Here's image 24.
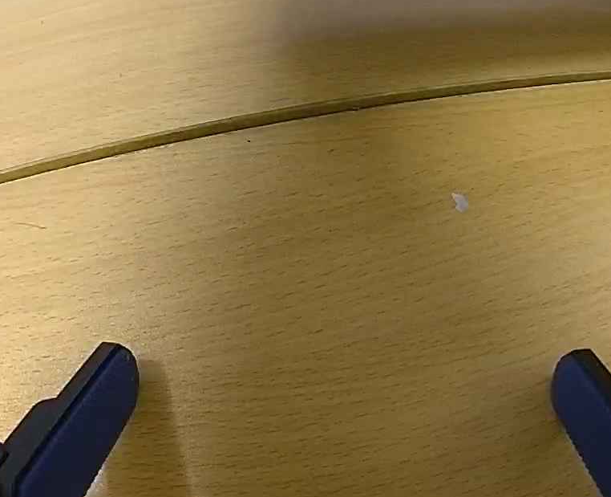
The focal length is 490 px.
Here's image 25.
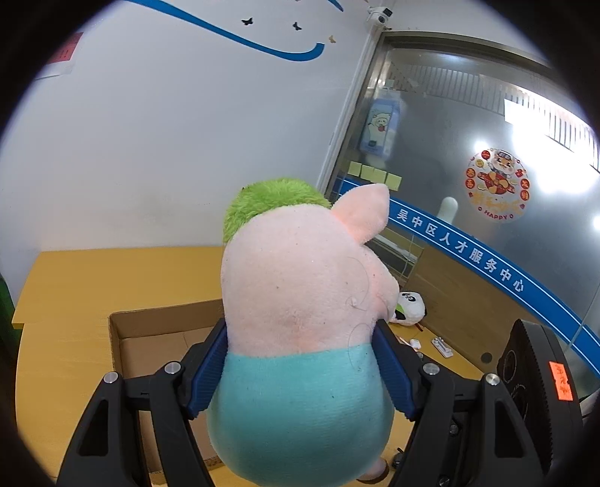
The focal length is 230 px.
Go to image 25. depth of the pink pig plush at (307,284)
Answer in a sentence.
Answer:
The pink pig plush at (307,284) sits 9.2 cm from the camera.
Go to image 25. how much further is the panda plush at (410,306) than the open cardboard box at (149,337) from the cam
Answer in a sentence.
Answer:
Relative to the open cardboard box at (149,337), the panda plush at (410,306) is further back by 39.0 cm.
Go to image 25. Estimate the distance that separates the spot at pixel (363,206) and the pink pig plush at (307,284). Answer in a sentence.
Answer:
The distance from the spot at pixel (363,206) to the pink pig plush at (307,284) is 5.5 cm.
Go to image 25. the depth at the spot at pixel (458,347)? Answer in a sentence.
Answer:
Looking through the camera, the spot at pixel (458,347) is about 76.9 cm away.
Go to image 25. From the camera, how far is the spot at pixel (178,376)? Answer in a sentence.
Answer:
The spot at pixel (178,376) is at a depth of 6.6 cm.
